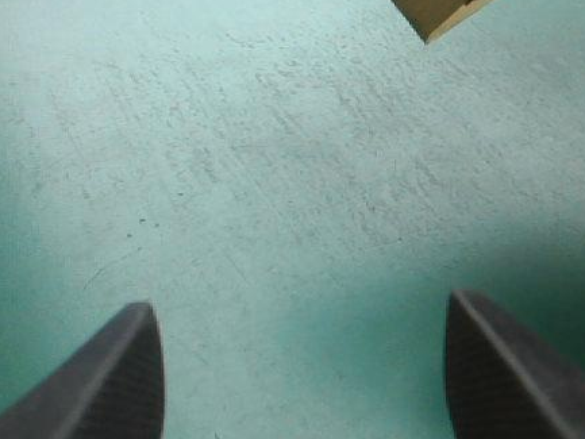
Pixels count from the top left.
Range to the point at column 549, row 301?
35.4 cm from the camera.
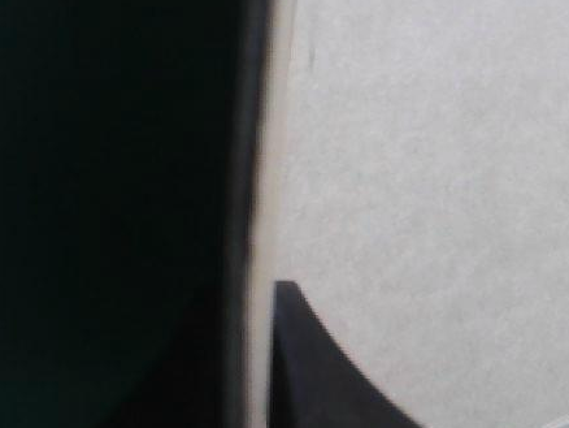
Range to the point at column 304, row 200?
15.1 cm from the camera.
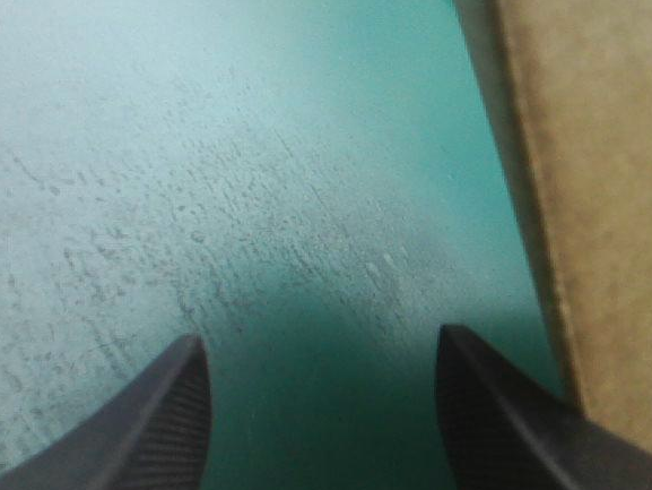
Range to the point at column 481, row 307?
47.6 cm from the camera.
